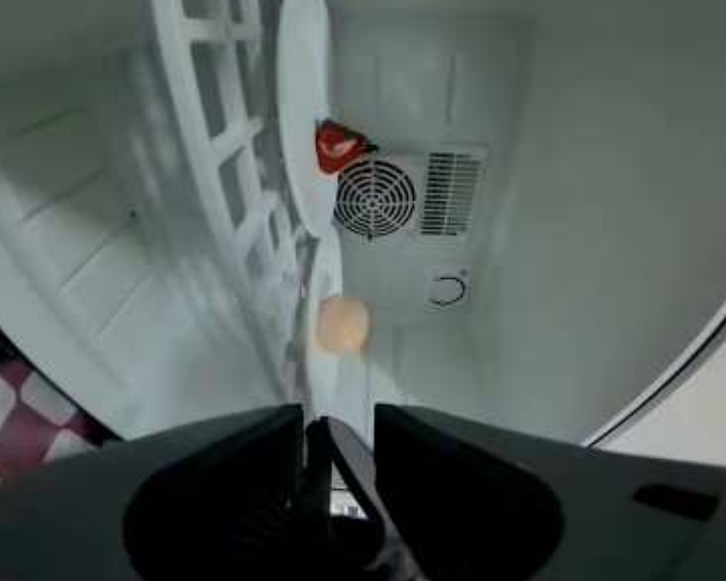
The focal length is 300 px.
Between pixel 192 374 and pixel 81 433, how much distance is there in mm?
148

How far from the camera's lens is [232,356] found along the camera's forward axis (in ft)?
1.176

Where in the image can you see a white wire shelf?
(204, 133)

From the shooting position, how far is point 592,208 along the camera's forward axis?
16.0 cm

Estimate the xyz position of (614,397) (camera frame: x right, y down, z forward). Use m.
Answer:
(0.141, 0.062, 0.143)

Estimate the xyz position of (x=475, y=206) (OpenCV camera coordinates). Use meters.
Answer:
(0.111, -0.081, 0.281)

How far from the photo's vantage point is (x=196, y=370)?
33.9 cm

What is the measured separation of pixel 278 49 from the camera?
0.093 meters

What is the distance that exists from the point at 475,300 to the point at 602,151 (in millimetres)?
239

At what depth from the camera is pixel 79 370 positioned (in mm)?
208

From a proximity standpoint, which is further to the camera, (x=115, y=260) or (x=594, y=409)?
(x=115, y=260)

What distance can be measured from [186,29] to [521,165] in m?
0.272

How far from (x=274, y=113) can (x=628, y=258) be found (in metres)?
0.191

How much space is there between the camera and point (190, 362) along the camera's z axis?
1.137 feet

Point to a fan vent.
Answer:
[375,198]

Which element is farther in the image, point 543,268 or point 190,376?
point 190,376

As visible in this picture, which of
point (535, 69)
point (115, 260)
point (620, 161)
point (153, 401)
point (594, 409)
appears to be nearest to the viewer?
point (620, 161)

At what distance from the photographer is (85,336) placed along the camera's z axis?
0.214 meters

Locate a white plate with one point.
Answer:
[302,91]

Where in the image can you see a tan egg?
[340, 326]

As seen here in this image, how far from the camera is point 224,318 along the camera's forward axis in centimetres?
40.0
